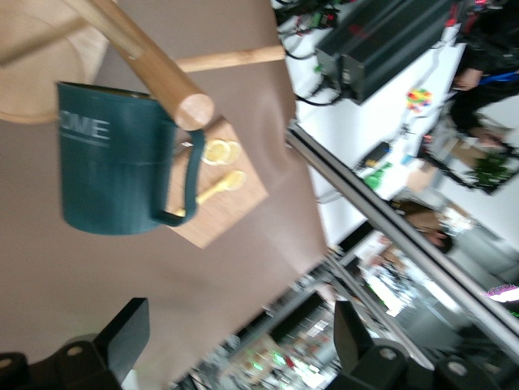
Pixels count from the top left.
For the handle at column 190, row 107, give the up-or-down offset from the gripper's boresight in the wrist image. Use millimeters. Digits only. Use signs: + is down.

-112

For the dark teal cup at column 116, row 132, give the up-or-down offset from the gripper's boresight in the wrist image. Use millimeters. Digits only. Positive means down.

-100

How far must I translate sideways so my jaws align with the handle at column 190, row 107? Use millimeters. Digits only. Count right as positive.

-30

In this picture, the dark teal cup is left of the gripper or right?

left

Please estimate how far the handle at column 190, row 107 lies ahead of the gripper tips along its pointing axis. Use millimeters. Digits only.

22

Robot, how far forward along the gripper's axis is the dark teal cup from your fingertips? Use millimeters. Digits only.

39

